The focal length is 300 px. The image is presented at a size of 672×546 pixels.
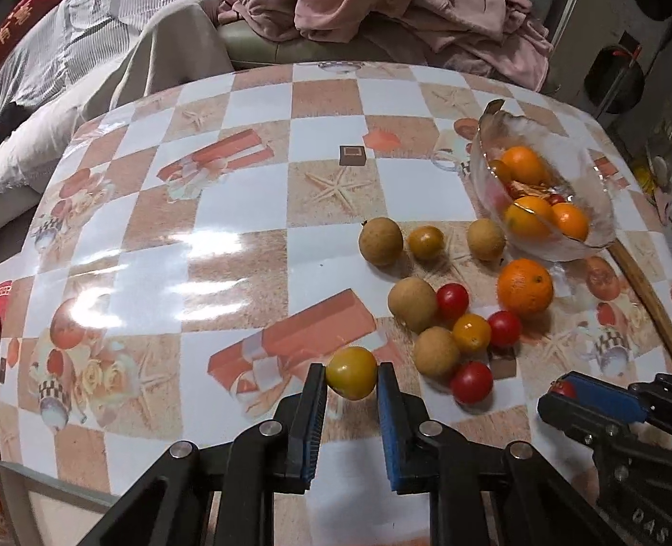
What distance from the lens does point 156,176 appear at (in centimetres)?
21.1

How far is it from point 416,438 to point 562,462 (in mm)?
146

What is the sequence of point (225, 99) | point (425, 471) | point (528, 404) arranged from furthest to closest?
point (225, 99), point (528, 404), point (425, 471)

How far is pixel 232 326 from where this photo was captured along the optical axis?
0.156 m

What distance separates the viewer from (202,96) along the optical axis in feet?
0.847

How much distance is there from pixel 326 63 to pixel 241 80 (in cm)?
9.5

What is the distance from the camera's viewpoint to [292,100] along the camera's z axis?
9.82 inches

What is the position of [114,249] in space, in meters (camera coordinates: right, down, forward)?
(-0.170, -0.022, 0.180)

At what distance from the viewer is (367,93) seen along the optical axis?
254mm

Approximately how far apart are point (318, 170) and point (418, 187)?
0.239ft

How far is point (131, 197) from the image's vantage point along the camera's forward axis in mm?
203

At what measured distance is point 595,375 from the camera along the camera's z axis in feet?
0.450

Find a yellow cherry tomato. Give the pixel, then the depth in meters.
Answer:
(351, 372), 0.104 meters

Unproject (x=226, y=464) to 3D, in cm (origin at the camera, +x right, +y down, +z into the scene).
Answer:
(-2.9, 4.7, 6.0)

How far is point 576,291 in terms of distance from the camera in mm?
166

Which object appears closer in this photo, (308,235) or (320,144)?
(308,235)

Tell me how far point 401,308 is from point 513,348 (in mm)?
78

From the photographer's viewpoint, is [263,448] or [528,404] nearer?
[263,448]
